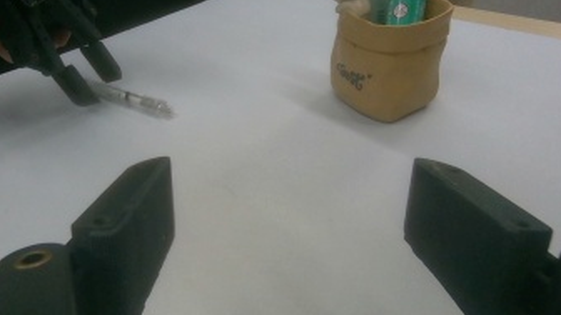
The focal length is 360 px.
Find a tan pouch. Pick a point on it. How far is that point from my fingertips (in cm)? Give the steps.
Where the fingertips would meet: pixel (284, 183), depth: about 11.2 cm
Tan pouch: pixel (386, 57), depth: about 24.5 cm
Forward = object depth - fingertip depth = 24.5 - 11.2 = 13.3 cm
Right of the fingertips: about 8.0 cm
Down from the fingertips: about -7.5 cm
Straight-line distance = sqrt(forward^2 + right^2 + down^2) = sqrt(13.3^2 + 8.0^2 + (-7.5)^2) = 17.2 cm
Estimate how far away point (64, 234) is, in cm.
23.3
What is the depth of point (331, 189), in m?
0.236
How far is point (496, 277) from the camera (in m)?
0.070
